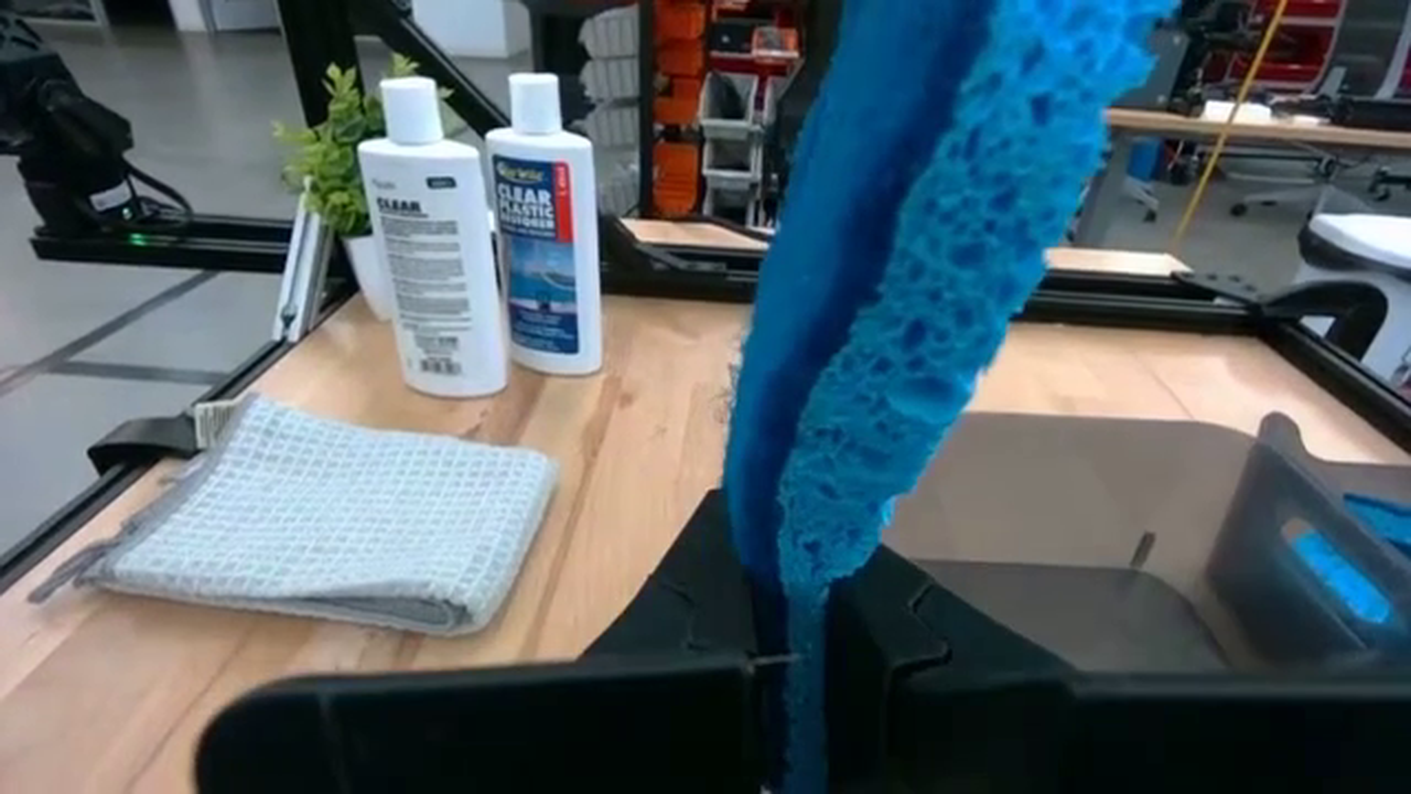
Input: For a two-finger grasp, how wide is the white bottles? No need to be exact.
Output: About 6 cm, judging by the image.
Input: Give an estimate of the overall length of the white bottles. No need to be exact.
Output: About 18 cm, I think.
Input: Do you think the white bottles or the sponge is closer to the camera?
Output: The sponge is the nearer one.
